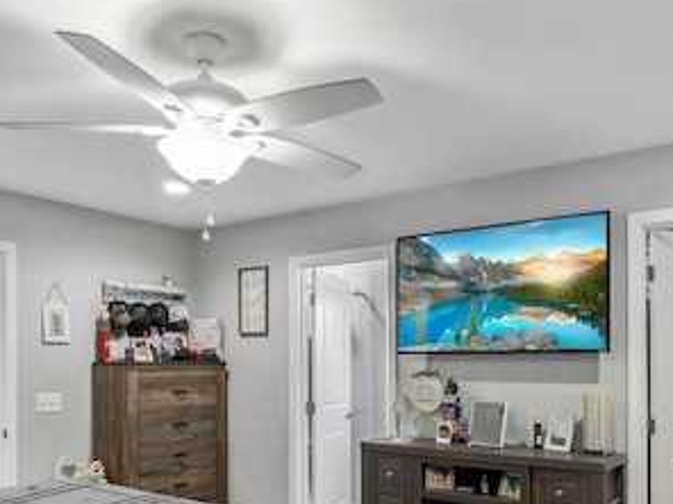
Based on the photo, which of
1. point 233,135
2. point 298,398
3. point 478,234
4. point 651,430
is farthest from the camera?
point 298,398

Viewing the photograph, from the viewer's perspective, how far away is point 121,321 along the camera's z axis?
4.54 m

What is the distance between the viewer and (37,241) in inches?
167

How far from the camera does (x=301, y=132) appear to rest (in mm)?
3112

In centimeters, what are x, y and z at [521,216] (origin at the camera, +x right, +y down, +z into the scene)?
(107, -18, 364)

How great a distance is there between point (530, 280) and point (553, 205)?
43 cm

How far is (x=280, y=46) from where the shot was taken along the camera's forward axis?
224 centimetres

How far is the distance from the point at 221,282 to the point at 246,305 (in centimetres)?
34

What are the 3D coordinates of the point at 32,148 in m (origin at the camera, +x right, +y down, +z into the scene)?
(-1.51, -0.49, 3.34)

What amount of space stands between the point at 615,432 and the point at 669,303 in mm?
723

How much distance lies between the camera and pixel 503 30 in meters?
2.16

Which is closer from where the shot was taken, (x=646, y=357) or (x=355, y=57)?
(x=355, y=57)

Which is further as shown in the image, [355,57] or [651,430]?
[651,430]

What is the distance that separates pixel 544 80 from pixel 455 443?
1.98m

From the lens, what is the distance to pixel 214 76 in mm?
2501

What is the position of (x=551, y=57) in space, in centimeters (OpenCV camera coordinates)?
(77, -67, 234)

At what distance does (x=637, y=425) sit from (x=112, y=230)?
368cm

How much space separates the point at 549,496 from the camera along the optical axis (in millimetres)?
2901

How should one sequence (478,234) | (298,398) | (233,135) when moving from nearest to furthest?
(233,135) < (478,234) < (298,398)

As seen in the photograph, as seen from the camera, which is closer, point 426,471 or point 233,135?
point 233,135

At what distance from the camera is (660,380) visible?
10.2ft

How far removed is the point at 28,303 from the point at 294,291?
1738 mm

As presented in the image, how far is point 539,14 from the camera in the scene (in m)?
2.06
